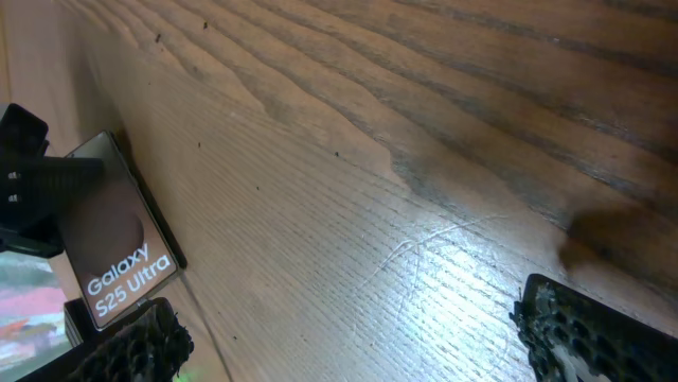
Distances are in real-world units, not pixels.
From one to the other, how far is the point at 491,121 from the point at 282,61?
103mm

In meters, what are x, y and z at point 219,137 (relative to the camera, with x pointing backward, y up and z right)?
(-0.211, 0.032, -0.071)

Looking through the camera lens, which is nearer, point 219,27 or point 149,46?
point 219,27

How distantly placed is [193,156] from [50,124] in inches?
14.80

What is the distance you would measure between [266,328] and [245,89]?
141mm

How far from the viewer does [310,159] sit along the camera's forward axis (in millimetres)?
165

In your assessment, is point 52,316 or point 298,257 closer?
point 298,257

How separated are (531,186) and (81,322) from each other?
1.872 ft

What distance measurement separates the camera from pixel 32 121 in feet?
1.064

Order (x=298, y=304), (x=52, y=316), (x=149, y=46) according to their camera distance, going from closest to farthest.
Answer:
(x=298, y=304) < (x=149, y=46) < (x=52, y=316)

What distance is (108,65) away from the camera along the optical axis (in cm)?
30.6

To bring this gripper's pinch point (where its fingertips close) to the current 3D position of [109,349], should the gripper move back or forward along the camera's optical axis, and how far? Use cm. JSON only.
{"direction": "back", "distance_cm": 2.7}

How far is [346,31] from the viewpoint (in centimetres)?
14.1

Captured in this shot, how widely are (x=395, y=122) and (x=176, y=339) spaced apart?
10.3cm

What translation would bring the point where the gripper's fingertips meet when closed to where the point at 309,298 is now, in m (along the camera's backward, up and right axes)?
(-0.085, -0.022, -0.013)

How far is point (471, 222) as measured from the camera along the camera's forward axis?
0.393 feet

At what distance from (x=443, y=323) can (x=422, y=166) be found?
6.1 cm

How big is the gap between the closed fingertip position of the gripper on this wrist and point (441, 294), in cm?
5.5

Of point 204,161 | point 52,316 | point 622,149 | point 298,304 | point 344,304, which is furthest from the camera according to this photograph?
point 52,316

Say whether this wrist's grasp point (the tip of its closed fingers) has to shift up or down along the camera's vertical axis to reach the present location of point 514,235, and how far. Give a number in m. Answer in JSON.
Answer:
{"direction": "up", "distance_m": 0.020}

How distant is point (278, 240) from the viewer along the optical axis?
189mm

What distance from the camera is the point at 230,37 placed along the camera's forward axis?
19.0cm

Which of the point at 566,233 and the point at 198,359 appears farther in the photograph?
the point at 198,359

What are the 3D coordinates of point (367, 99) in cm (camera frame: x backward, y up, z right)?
(-14.0, 3.7, 1.3)

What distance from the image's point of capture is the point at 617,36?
0.291ft

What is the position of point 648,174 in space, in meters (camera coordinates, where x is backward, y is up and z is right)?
(-0.089, 0.004, 0.082)

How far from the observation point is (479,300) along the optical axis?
4.80 inches
